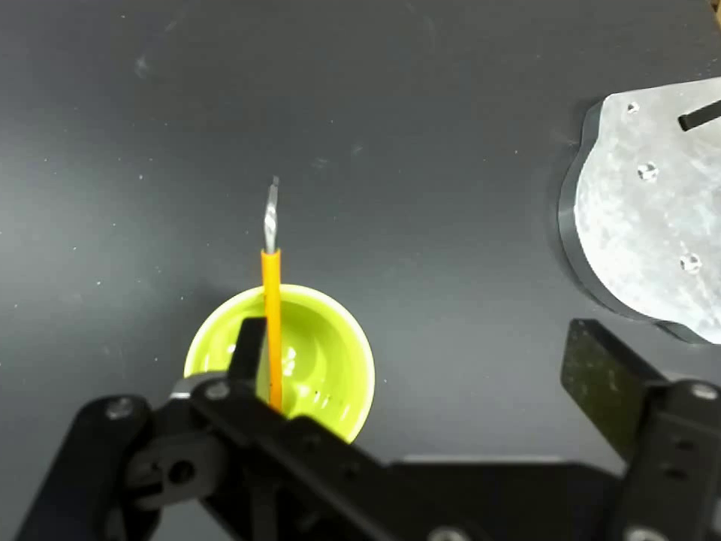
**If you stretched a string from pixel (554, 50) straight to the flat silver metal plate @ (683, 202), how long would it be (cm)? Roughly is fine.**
14

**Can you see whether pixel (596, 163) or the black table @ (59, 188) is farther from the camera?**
pixel (596, 163)

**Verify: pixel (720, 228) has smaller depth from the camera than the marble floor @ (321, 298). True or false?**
no marble floor visible

